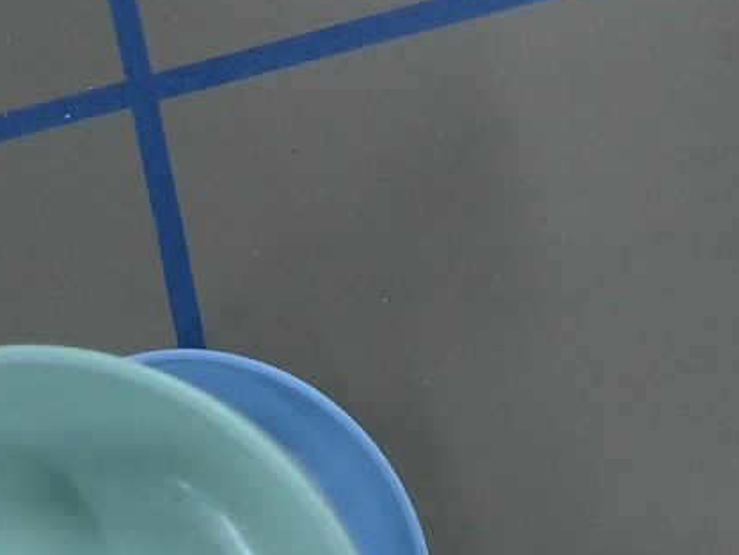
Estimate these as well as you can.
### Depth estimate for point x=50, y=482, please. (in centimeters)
~19.2 centimeters

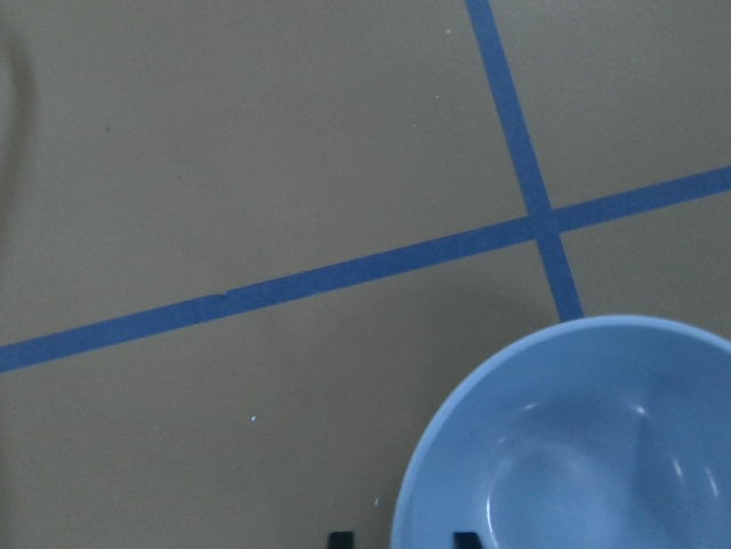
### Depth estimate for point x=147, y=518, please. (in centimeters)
~19.6 centimeters

